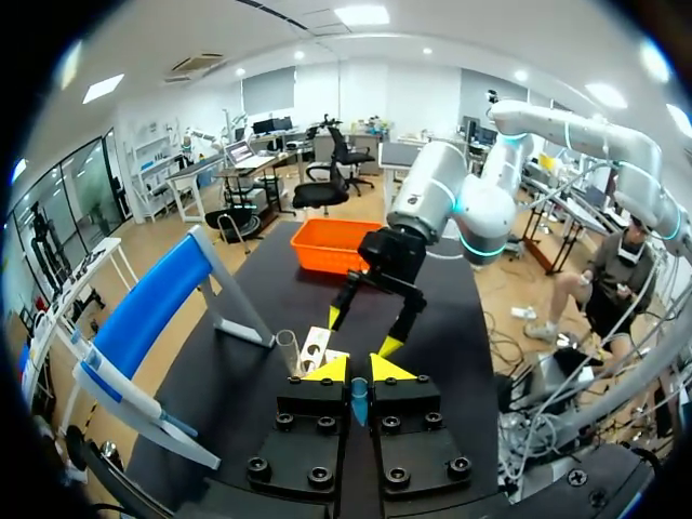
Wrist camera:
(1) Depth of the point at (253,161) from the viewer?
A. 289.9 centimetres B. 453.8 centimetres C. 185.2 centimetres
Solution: C. 185.2 centimetres
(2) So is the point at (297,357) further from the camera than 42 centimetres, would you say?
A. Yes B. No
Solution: B. No
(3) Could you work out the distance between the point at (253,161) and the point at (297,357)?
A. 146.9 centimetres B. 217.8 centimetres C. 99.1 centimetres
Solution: B. 217.8 centimetres
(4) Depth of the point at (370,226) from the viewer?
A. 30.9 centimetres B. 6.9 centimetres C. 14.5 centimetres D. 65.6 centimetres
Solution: D. 65.6 centimetres
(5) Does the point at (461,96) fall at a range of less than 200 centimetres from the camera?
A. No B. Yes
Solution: A. No
